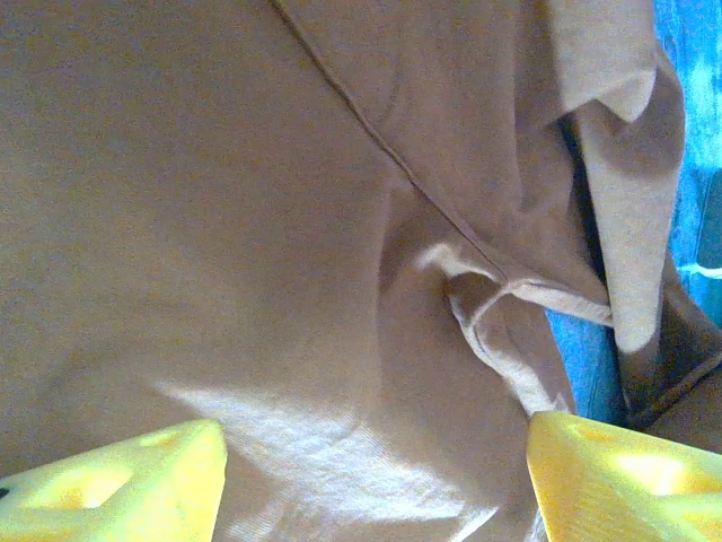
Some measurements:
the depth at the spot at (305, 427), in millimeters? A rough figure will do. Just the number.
149

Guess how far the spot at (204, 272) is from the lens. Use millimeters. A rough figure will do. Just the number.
133

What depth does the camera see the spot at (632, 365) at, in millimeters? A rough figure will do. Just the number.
314

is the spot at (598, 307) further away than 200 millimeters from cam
Yep

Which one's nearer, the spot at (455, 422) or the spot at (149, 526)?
spot at (149, 526)

